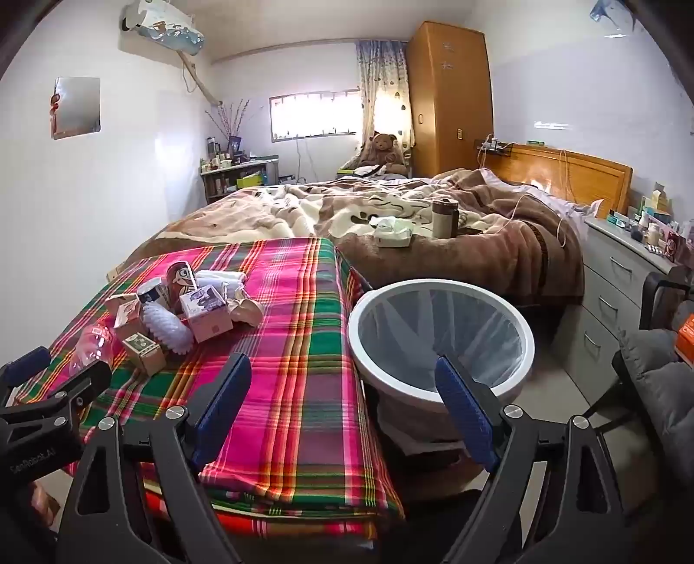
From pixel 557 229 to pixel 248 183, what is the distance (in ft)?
7.856

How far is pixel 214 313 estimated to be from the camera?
285mm

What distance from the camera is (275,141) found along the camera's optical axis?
247.1 cm

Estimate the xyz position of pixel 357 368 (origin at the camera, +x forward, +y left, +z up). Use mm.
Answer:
(277, -18, -85)

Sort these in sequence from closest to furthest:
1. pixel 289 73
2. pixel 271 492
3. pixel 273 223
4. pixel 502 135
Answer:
pixel 271 492 < pixel 273 223 < pixel 502 135 < pixel 289 73

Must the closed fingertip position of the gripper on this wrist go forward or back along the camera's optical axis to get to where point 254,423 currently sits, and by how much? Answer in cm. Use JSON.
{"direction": "forward", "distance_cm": 7.6}

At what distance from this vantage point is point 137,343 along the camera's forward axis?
260 mm

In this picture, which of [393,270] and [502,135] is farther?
[502,135]

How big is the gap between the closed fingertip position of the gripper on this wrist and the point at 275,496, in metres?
0.121

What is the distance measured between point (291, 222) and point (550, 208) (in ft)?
3.250

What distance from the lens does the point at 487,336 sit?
1.193 feet

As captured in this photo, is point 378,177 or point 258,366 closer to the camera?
point 258,366

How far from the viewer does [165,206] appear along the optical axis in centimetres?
168.5

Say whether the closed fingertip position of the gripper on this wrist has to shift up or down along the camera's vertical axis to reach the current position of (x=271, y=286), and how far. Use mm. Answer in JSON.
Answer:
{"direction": "up", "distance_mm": 39}

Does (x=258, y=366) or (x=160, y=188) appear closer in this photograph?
(x=258, y=366)

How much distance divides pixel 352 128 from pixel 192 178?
1.669 m

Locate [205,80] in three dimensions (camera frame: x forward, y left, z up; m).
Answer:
(1.872, 1.399, 2.153)

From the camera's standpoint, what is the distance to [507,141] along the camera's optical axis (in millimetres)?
1537

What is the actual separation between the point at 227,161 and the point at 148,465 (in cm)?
272.7

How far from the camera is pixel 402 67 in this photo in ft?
6.441

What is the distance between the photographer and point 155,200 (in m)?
1.549

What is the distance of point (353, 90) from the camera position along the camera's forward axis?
7.242 feet

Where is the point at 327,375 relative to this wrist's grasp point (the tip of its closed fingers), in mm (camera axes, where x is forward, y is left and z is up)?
(130, 14, -50)

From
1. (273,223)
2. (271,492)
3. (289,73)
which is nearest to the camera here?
(271,492)

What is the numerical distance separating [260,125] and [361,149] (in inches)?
43.50

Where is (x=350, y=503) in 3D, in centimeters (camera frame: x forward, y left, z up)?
(14.1, -0.7, -14.9)

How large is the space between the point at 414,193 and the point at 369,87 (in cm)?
173.2
